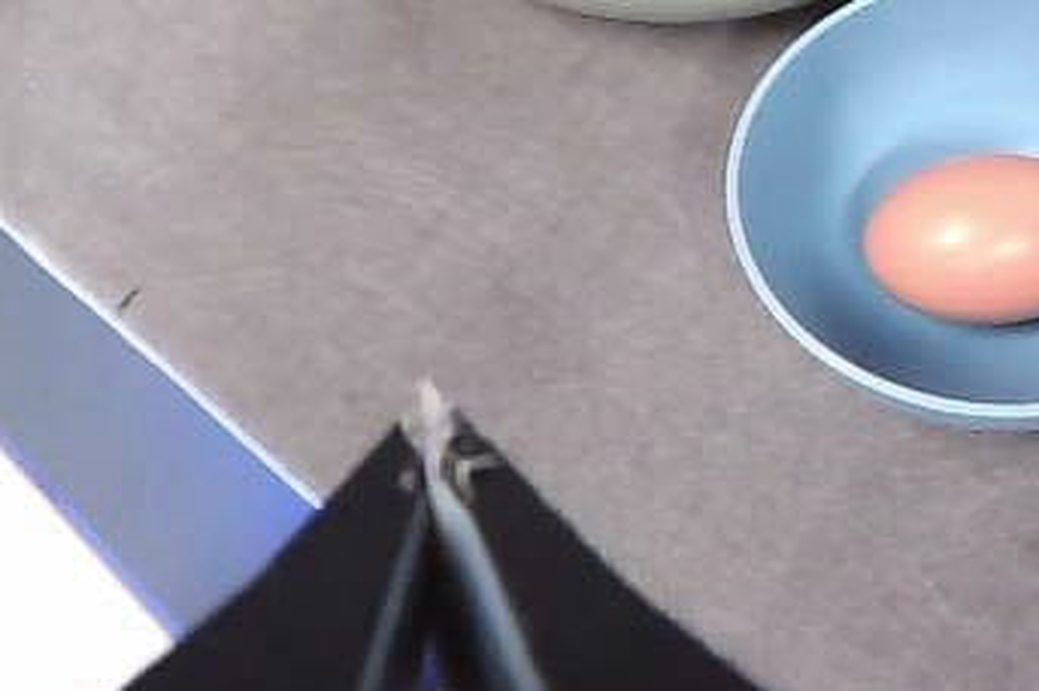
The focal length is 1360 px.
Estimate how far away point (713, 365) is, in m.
0.379
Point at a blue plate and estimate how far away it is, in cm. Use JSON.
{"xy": [989, 59], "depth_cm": 36.3}
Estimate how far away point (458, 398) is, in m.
0.397
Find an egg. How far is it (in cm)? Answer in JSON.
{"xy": [989, 237], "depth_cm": 33.7}
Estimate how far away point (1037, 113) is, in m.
0.365
